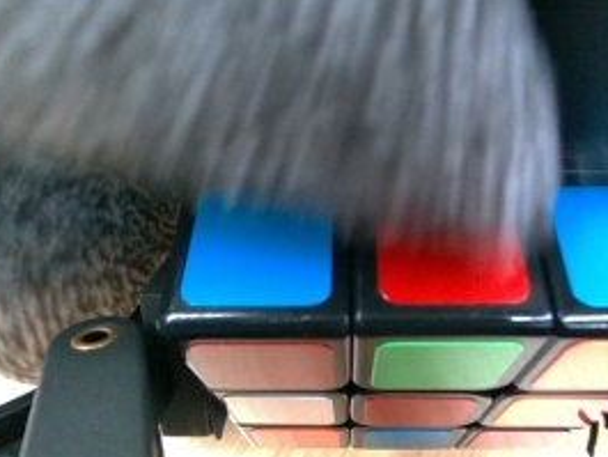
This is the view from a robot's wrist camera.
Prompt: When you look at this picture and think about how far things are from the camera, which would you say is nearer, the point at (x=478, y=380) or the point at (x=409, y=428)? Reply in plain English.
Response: The closer one is the point at (x=478, y=380).

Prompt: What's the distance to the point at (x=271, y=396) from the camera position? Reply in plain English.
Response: I'd say 3.0 inches.

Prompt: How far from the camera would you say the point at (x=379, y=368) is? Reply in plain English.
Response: It's 2.6 inches away.

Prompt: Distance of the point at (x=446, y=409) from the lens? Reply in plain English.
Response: I'd estimate 3.2 inches.

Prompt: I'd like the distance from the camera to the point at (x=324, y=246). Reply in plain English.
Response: Around 2.5 inches.

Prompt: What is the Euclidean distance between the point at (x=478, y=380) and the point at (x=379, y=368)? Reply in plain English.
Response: It comes to 0.6 inches.

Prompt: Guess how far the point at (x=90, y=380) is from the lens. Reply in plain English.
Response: It's about 2.6 inches away.

